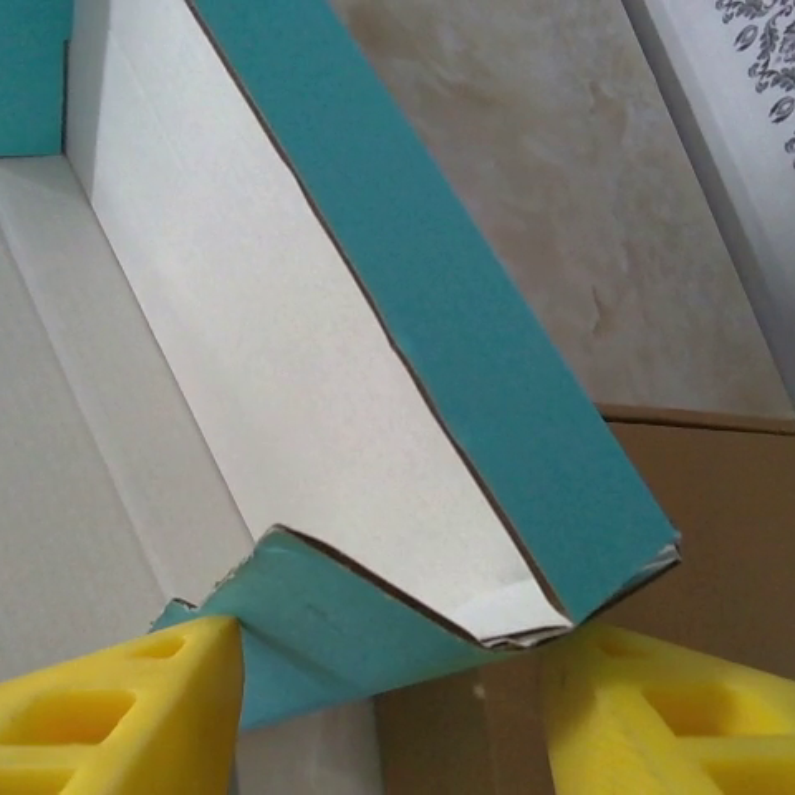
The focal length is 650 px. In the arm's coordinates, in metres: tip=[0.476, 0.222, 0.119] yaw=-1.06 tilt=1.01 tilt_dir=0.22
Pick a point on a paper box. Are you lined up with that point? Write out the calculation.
Paper box: pixel (86, 298)
Where the gripper would land if it went straight down: (392, 650)
Error right in the picture ≈ -0.060 m
Error up in the picture ≈ 0.115 m
Picture right, in the arm's axes = (cos(yaw), sin(yaw)) = (cos(-1.06), sin(-1.06)) = (0.489, -0.872)
Picture up, in the arm's axes = (-sin(yaw), cos(yaw)) = (0.872, 0.489)
Move = error right * picture right + error up * picture up = -0.060 * (0.489, -0.872) + 0.115 * (0.872, 0.489) = (0.071, 0.109) m
New position = tip + move = (0.476, 0.222) + (0.071, 0.109) = (0.547, 0.331) m
Distance to move = sqrt(0.071^2 + 0.109^2) = 0.130 m
Lined up (within 0.02 m)? 0.130 >= 0.02, so no
